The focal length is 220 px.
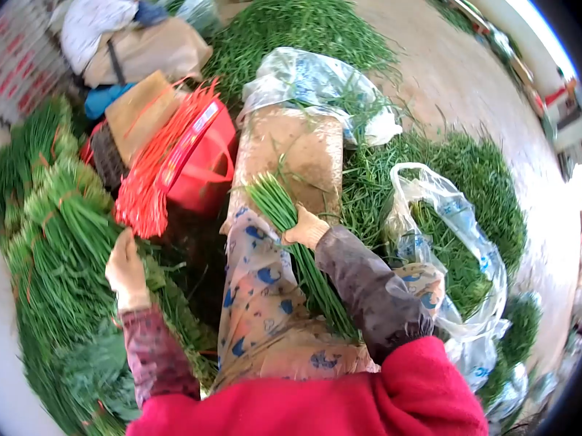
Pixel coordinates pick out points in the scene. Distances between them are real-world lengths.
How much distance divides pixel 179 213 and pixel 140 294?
2.152ft

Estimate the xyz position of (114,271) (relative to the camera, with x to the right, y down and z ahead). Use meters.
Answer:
(-0.292, 0.091, 0.278)

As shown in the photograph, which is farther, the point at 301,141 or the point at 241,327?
the point at 301,141

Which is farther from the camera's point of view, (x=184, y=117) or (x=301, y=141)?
(x=301, y=141)

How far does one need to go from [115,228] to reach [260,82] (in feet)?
2.105

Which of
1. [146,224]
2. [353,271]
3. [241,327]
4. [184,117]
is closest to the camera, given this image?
[353,271]

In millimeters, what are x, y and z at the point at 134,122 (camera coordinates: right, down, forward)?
(-572, -364, 623)

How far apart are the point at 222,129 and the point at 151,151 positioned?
0.204 meters

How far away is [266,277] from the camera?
467mm

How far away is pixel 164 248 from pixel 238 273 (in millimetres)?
603

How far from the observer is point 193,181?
0.545 m

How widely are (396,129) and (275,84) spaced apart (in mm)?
466

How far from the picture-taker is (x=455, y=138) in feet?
3.407

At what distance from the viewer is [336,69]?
77.7 centimetres

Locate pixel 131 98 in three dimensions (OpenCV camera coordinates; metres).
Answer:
(-0.628, -0.491, 0.630)

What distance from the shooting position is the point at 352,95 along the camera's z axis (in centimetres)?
81.2

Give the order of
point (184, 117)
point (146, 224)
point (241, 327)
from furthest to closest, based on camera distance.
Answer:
point (184, 117)
point (146, 224)
point (241, 327)

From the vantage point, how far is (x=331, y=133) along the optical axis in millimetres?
675

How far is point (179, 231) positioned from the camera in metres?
0.873

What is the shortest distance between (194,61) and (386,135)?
0.909 meters

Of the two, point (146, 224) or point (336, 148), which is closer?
point (146, 224)

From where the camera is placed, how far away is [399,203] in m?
0.569

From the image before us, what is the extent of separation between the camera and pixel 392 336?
9.83 inches
